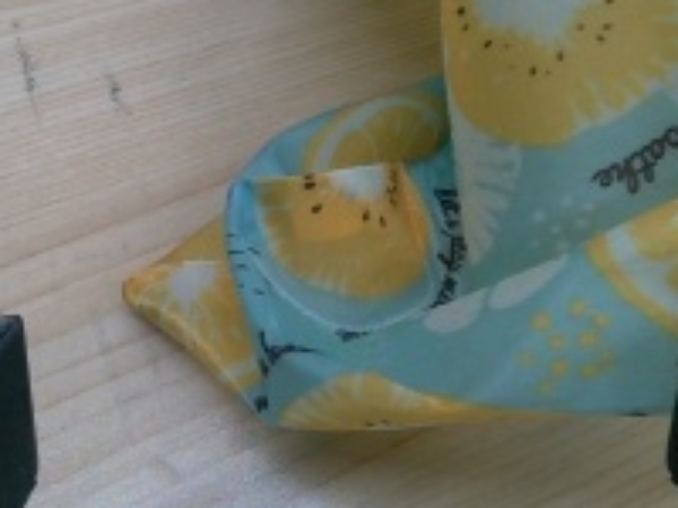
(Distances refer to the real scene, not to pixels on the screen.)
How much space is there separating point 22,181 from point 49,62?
4.1cm

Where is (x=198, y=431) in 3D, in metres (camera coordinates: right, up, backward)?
(-0.028, -0.035, -0.141)

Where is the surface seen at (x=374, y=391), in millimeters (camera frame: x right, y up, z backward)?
(6, -23, -120)

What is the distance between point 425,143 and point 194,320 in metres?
0.06

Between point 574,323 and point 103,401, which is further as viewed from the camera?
point 103,401

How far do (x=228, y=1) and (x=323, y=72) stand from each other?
0.04 metres

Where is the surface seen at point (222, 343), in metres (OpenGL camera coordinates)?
(-0.023, -0.018, -0.143)

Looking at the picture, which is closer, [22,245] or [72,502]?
[72,502]

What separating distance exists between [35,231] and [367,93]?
8.9 centimetres

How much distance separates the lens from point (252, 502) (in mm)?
134

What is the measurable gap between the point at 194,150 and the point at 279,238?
0.05 metres

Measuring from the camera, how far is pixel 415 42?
20.2cm

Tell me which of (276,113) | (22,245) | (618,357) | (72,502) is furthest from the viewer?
(276,113)

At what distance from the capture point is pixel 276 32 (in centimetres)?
20.4

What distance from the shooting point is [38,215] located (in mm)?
169

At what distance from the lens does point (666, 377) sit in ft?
0.32

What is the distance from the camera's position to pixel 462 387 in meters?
0.12

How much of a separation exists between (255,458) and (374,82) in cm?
10.3

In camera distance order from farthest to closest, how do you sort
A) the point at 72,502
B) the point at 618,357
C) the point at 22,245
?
the point at 22,245 → the point at 72,502 → the point at 618,357

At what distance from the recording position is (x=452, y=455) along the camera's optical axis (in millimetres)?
139

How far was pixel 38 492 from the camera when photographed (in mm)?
133

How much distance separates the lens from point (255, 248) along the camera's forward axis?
0.462 ft

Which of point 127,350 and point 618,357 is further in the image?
point 127,350
